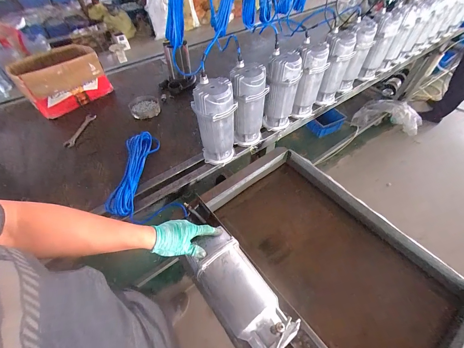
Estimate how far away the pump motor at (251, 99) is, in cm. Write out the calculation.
Edge pixels: (248, 63), (253, 145)
Real span: about 31.3 cm
Span in the image = sqrt((253 - 248)^2 + (145 - 63)^2) = 82 px
Focal length: about 220 px
Depth = focal length * real span / span in the image = 220 * 31.3 / 82 = 84.0 cm
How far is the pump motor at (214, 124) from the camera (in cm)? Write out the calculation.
Edge pixels: (203, 71), (226, 163)
Real span: about 33.8 cm
Span in the image = sqrt((226 - 203)^2 + (163 - 71)^2) = 95 px
Depth = focal length * real span / span in the image = 220 * 33.8 / 95 = 78.3 cm
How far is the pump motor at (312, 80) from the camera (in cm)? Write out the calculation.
Edge pixels: (315, 43), (306, 118)
Real span: about 32.4 cm
Span in the image = sqrt((315 - 306)^2 + (118 - 43)^2) = 76 px
Depth = focal length * real span / span in the image = 220 * 32.4 / 76 = 93.8 cm
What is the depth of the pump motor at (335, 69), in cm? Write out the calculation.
Edge pixels: (343, 30), (330, 105)
Real span: about 35.3 cm
Span in the image = sqrt((343 - 330)^2 + (105 - 30)^2) = 76 px
Depth = focal length * real span / span in the image = 220 * 35.3 / 76 = 102.2 cm
